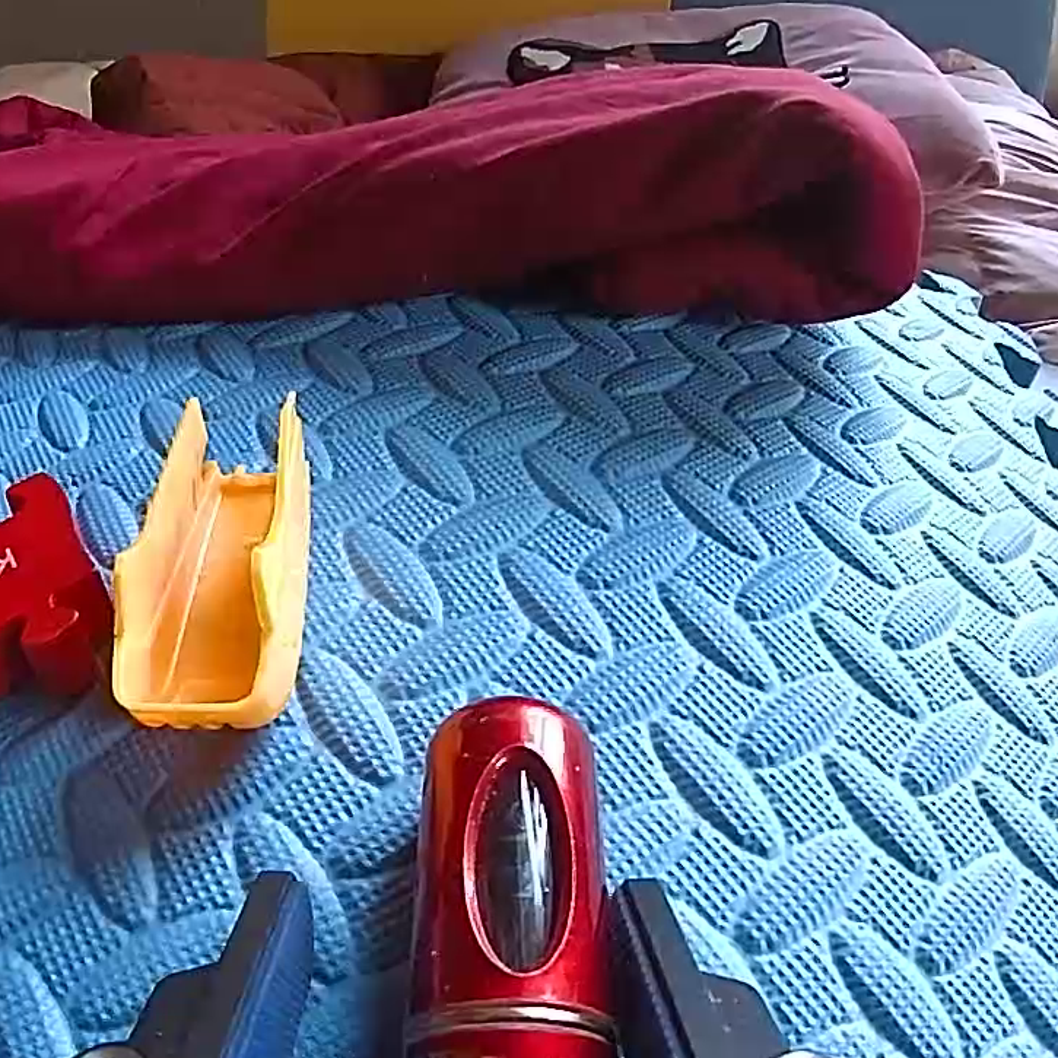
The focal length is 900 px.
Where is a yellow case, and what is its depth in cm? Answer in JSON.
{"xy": [216, 578], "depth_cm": 15.3}
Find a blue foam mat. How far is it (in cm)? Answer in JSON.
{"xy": [769, 594], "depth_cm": 17.4}
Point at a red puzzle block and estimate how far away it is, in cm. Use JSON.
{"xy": [10, 585], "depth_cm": 14.8}
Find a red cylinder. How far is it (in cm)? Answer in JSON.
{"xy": [512, 958], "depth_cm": 10.2}
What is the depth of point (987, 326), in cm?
26.9
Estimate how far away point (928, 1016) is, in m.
0.118
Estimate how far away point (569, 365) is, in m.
0.227
